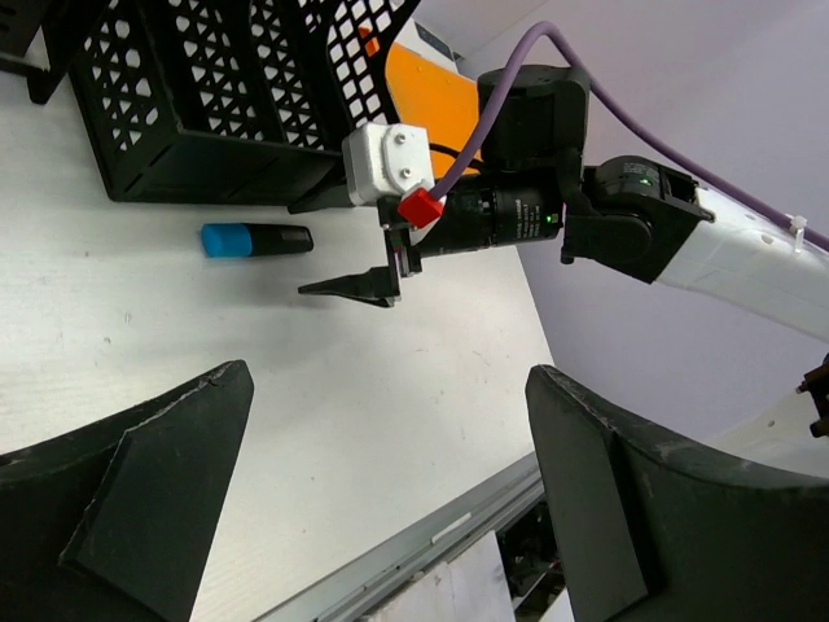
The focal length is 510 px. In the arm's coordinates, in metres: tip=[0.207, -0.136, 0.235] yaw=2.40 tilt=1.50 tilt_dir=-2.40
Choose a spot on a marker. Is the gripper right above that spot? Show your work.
Marker: pixel (223, 239)
Spot straight below the gripper: (82, 489)
Gap right in the image ≈ 0.030 m
Gap up in the image ≈ 0.182 m
Image right, in the arm's axes = (cos(yaw), sin(yaw)) = (cos(2.40), sin(2.40)) = (-0.737, 0.675)
Image up, in the arm's axes = (-sin(yaw), cos(yaw)) = (-0.675, -0.737)
Move = gap right × image right + gap up × image up = 0.030 × (-0.737, 0.675) + 0.182 × (-0.675, -0.737) = (-0.145, -0.114) m
New position = tip + move = (0.207, -0.136) + (-0.145, -0.114) = (0.062, -0.250) m
Distance to move = √((-0.145)² + (-0.114)²) = 0.184 m
Lined up (within 0.02 m)? 0.184 ≥ 0.02, so no
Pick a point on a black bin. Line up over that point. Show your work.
Black bin: pixel (214, 100)
Spot straight below the gripper: (82, 489)
Gap right in the image ≈ -0.007 m, ignoring height (the point only appears right of the landing spot because of the viewpoint)
Gap up in the image ≈ 0.311 m
Image right, in the arm's axes = (cos(yaw), sin(yaw)) = (cos(2.40), sin(2.40)) = (-0.737, 0.675)
Image up, in the arm's axes = (-sin(yaw), cos(yaw)) = (-0.675, -0.737)
Move = gap right × image right + gap up × image up = -0.007 × (-0.737, 0.675) + 0.311 × (-0.675, -0.737) = (-0.205, -0.234) m
New position = tip + move = (0.207, -0.136) + (-0.205, -0.234) = (0.002, -0.370) m
Distance to move = √((-0.205)² + (-0.234)²) = 0.311 m
Lined up before moving (within 0.02 m)? 0.311 ≥ 0.02, so no
